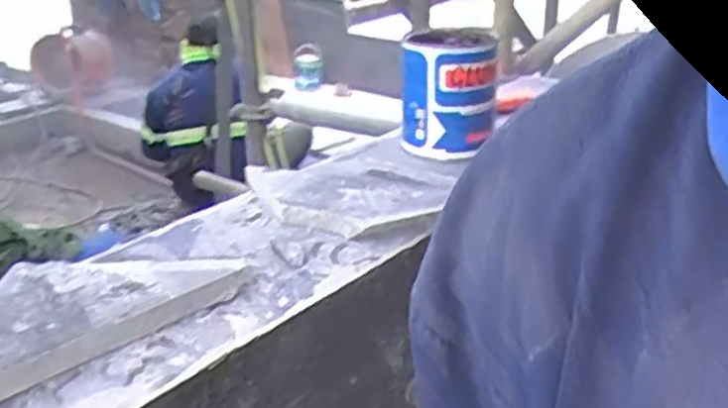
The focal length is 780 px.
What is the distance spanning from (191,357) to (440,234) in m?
0.302

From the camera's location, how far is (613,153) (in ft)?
0.767

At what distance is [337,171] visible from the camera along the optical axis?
82.0cm

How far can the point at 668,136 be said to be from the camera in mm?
225

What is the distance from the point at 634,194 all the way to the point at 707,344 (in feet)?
0.153

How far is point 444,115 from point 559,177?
584mm

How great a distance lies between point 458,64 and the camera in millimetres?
801

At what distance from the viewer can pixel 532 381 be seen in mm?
254

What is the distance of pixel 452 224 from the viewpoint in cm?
28.1

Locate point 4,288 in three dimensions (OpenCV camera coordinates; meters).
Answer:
(-0.265, 0.062, 0.573)

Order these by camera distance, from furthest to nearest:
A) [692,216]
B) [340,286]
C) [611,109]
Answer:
[340,286]
[611,109]
[692,216]

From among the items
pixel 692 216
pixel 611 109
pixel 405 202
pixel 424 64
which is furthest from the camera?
pixel 424 64

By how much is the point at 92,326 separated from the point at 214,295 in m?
0.096

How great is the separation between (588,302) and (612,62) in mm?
78

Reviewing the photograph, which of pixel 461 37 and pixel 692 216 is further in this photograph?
pixel 461 37

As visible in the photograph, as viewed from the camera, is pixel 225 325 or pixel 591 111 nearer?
pixel 591 111

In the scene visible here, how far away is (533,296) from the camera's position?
249mm

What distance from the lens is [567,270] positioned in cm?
23.8

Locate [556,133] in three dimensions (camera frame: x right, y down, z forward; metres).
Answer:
(0.063, -0.023, 0.253)

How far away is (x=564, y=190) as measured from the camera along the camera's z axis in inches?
9.49

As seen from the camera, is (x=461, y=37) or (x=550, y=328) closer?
(x=550, y=328)

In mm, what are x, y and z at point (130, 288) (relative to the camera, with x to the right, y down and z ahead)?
(-172, 62, 573)

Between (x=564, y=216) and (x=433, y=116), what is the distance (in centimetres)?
59.4
